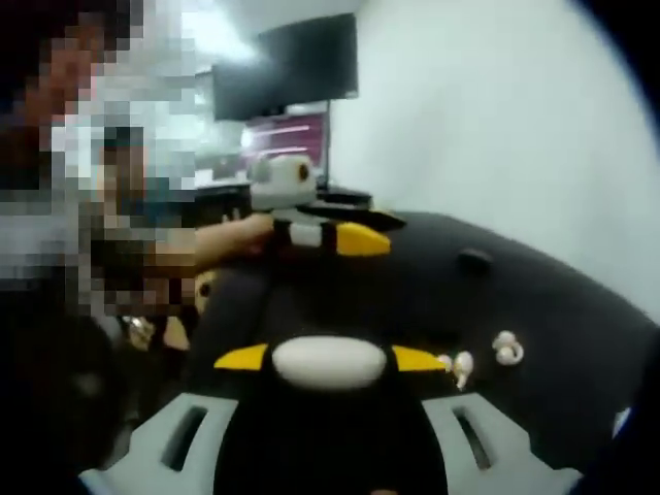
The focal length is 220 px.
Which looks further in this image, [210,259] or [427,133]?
[427,133]

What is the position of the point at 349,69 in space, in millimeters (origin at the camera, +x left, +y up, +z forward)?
(-55, 545, 496)

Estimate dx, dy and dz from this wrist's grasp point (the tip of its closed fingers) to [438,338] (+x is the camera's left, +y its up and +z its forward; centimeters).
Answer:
(-7.4, -1.6, 2.0)

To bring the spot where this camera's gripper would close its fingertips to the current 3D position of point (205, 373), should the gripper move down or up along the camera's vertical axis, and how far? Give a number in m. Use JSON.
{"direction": "down", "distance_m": 0.026}

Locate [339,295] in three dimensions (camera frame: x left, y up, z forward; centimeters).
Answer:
(-0.9, -4.6, 21.5)

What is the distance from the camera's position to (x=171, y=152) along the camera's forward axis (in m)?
1.935

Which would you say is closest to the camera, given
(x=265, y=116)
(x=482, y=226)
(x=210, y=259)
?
(x=210, y=259)

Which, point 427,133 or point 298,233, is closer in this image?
point 298,233

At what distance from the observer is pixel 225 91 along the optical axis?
2.224 feet

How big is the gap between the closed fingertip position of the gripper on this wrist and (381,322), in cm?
5.5

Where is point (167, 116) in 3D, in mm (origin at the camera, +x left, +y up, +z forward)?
(2035, 1660, 1760)

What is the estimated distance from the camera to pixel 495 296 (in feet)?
0.653

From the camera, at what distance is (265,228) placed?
0.884ft

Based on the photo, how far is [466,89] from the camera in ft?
1.584

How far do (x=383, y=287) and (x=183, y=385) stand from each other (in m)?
0.208

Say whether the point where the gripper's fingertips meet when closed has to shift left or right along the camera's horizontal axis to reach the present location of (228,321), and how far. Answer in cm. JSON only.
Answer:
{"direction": "left", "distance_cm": 9.9}

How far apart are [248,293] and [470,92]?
83.0 centimetres

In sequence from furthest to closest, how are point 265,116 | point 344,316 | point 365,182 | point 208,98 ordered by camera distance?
point 208,98
point 365,182
point 265,116
point 344,316

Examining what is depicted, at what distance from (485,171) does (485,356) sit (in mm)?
639

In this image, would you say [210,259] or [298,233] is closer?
[298,233]

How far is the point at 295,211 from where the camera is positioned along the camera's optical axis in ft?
0.831

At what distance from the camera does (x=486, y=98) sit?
42.1cm

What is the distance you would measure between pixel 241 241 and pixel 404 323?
224 millimetres

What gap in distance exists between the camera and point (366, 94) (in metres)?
1.204

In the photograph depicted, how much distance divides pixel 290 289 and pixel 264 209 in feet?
0.362

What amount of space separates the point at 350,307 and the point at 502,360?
0.465 feet

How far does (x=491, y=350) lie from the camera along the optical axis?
124 mm
